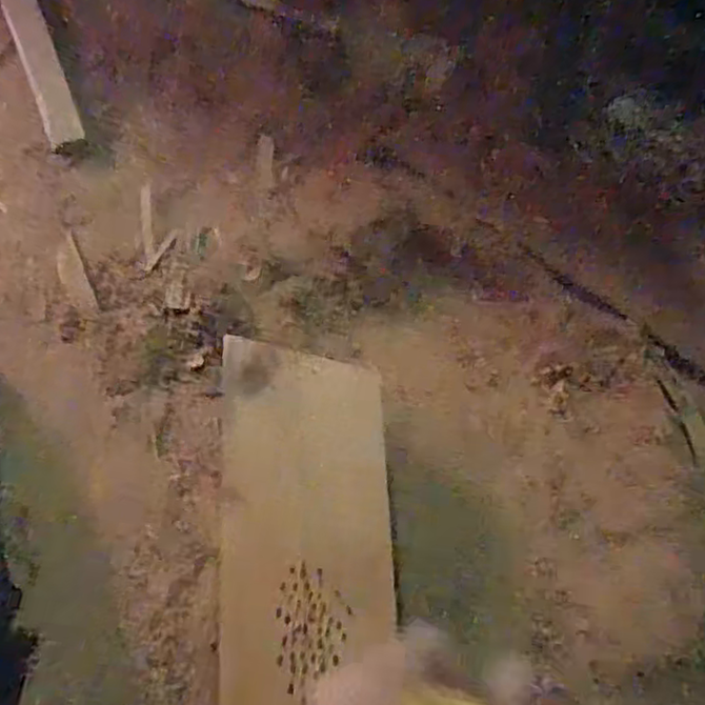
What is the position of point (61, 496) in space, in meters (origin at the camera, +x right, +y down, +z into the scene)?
(-0.240, 0.119, 0.602)

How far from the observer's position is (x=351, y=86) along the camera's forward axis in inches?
31.92

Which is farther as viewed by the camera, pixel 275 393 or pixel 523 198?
pixel 523 198

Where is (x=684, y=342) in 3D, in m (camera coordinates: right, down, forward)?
(0.303, -0.009, 0.662)

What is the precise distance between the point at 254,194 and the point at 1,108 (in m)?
0.31

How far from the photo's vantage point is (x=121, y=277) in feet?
2.28

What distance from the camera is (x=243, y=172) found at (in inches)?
30.36

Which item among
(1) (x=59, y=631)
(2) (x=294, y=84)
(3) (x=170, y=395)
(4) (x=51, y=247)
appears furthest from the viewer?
(2) (x=294, y=84)

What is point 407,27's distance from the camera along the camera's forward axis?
2.587 feet

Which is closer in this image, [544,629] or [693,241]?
[544,629]

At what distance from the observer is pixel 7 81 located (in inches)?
32.31

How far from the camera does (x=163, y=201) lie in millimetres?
738

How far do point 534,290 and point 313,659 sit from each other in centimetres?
40.0

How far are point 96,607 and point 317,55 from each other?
2.036ft

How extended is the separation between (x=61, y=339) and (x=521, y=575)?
1.491 feet

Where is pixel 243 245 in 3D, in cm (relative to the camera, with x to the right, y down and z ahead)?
(-10.7, -10.5, 71.3)

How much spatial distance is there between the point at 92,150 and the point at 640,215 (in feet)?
1.84

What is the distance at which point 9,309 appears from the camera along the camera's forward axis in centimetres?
68.1

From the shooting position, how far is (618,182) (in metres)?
0.69

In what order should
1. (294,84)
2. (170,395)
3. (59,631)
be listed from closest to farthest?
(59,631)
(170,395)
(294,84)

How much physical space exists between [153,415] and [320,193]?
0.935 feet

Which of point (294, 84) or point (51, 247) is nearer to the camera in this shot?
point (51, 247)

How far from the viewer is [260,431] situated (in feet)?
1.85
